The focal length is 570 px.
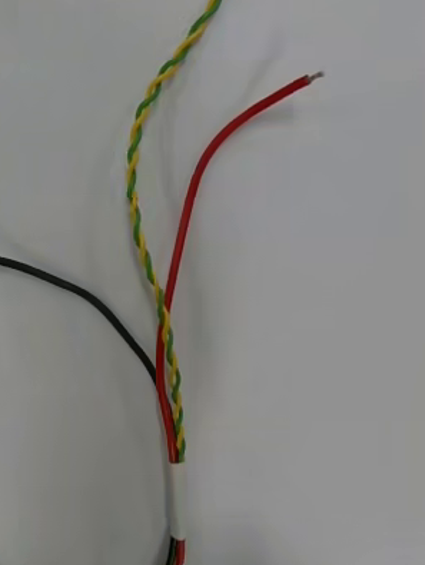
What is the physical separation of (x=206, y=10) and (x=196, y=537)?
0.420 ft

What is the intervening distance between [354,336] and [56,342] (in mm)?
72

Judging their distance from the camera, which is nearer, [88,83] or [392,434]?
[88,83]

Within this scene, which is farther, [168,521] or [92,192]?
[168,521]

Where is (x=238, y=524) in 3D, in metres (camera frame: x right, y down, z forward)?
(0.007, 0.066, 0.149)

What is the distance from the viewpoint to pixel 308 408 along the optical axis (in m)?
0.142

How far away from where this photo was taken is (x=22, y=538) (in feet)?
0.479

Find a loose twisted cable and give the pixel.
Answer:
[133,160]

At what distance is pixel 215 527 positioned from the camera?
0.487 ft

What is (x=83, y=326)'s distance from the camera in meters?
0.134

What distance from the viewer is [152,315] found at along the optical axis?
134 mm

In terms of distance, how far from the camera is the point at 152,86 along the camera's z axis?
0.401ft

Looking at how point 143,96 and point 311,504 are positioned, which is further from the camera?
point 311,504

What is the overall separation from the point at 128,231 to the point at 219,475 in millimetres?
68

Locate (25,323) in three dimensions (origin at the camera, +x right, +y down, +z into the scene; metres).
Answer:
(-0.045, 0.010, 0.132)

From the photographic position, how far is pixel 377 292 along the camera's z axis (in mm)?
136

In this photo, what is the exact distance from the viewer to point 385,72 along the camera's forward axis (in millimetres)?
125

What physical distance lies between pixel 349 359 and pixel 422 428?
0.091ft
